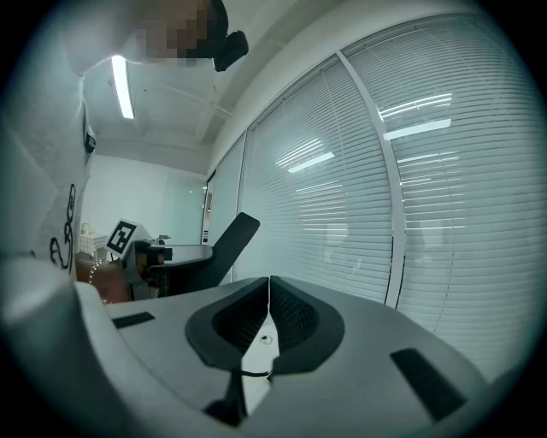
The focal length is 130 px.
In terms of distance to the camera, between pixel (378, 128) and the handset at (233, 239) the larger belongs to pixel (378, 128).
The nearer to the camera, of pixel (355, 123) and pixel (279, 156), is pixel (355, 123).
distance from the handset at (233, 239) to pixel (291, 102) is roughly 1033 millimetres
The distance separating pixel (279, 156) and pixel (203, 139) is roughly 2969 millimetres.
